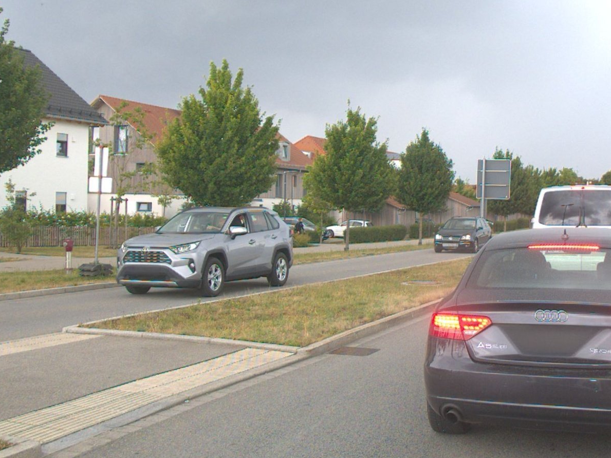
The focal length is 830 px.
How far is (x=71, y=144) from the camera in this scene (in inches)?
1747

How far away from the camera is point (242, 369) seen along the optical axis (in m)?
8.33

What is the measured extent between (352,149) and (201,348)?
104ft

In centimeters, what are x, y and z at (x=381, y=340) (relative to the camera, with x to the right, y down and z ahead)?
(93, 131, 1021)

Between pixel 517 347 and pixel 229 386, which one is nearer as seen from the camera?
pixel 517 347

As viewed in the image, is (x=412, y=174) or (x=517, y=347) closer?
(x=517, y=347)

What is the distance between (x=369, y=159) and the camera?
40.4m

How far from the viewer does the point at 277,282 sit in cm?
1796

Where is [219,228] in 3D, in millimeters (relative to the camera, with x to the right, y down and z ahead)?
(-1887, -14, 18524)

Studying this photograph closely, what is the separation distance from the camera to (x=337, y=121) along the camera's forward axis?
134 feet

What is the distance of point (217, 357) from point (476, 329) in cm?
462

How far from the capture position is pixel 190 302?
14.7 meters

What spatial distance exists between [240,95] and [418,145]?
2404 cm

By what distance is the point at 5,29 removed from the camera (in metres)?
20.2

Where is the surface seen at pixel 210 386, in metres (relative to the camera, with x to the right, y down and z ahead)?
(-0.82, 1.32, 7.39)

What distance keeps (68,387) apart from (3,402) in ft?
2.23

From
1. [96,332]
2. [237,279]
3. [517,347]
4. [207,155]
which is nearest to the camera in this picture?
[517,347]

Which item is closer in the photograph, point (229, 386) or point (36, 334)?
point (229, 386)

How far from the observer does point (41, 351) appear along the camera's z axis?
9.22 m

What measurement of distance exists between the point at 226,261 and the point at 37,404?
9.23 meters

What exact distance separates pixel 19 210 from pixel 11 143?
48.2ft

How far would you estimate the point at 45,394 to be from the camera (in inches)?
280

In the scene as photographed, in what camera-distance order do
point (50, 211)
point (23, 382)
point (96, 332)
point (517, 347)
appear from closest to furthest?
point (517, 347)
point (23, 382)
point (96, 332)
point (50, 211)
